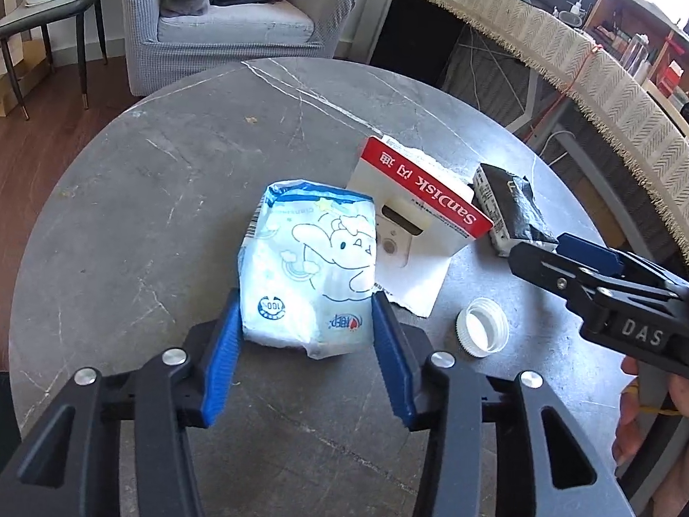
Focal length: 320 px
### Would the claim 'the white bottle cap at [482, 327] sits to the left of the pale blue tissue pack from the camera's view' be a mistake?
yes

### Suppose the white bottle cap at [482, 327] exactly fills one box and the pale blue tissue pack exactly fills another. Which box holds the white bottle cap at [482, 327], the smaller box or the bigger box?
the smaller box

### If a camera held a short fixed distance away must tile images to capture a whole object, which of the pale blue tissue pack or the white bottle cap at [482, 327] would need more tiles?
the pale blue tissue pack

### A scan reads the image's pixels row by row starting from the top. Which does it reach first, the white bottle cap at [482, 327] or the folded SanDisk card at [418, 211]?
the folded SanDisk card

### If the white bottle cap at [482, 327] must end up exactly halfway across the photo, which way does it travel, left or right?
left

### Which is nearer the left edge of the frame, the folded SanDisk card at [418, 211] or the pale blue tissue pack?
the pale blue tissue pack

